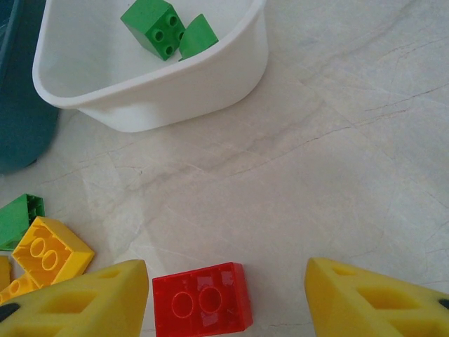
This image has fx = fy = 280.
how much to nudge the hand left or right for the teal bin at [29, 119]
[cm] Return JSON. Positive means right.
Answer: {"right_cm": -15.9}
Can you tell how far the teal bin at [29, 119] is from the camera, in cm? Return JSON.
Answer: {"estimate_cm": 22.3}
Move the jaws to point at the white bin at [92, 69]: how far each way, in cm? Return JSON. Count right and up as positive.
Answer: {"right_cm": -11.3, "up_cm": 4.5}
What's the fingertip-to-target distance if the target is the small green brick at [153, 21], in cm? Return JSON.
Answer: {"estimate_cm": 19.7}
